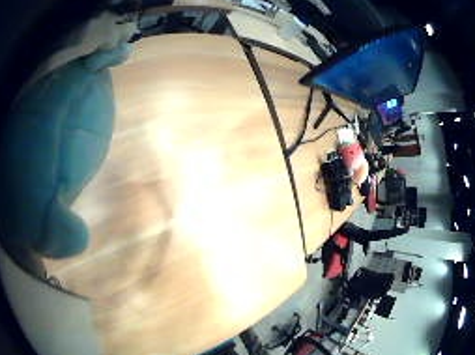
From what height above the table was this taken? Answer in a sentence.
It's 23.4 cm up.
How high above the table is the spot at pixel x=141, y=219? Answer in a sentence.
Its height is 0.0 cm.
